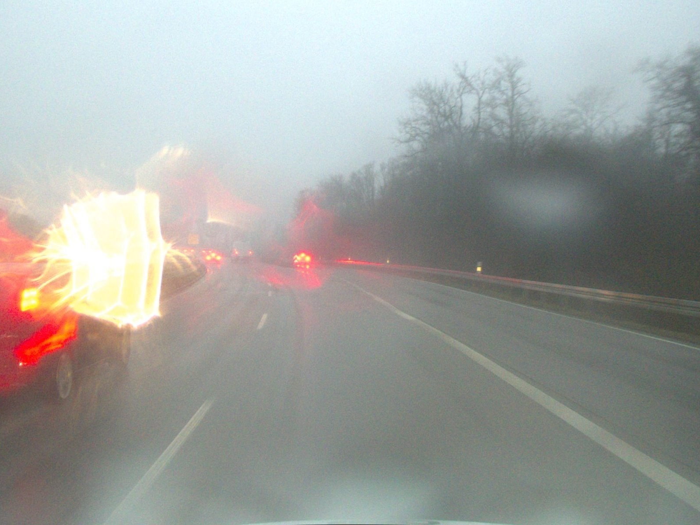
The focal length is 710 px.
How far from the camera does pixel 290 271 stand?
7392 cm

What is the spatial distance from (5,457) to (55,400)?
4.78ft

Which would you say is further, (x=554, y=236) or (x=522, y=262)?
(x=522, y=262)

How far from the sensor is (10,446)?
5.87 metres

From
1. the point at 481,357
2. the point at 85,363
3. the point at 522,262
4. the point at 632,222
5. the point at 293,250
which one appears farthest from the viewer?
the point at 293,250

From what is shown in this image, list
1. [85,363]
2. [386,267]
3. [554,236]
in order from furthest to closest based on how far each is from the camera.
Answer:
[386,267] > [554,236] > [85,363]

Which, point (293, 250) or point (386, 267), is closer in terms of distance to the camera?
point (386, 267)

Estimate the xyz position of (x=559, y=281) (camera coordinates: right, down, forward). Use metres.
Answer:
(10.06, 0.89, 33.95)

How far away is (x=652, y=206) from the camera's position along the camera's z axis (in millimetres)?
27531

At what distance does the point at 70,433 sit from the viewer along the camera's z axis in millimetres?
6278

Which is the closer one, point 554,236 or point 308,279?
point 554,236

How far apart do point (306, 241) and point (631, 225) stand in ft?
161

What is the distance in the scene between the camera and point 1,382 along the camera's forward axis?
593 cm

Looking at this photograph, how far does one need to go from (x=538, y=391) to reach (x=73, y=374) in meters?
5.33

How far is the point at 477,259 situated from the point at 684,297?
12.7m

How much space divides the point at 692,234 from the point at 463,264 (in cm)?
1058

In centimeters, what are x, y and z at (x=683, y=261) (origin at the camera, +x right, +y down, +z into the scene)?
(1203, -4, 2555)

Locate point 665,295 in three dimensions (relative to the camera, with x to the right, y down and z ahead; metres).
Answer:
(10.49, 1.04, 23.56)

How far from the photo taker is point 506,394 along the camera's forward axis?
8.01m

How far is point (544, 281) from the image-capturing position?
34638 millimetres

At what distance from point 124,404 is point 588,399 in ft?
16.2

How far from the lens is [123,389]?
8.36 meters

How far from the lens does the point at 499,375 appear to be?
9522 millimetres
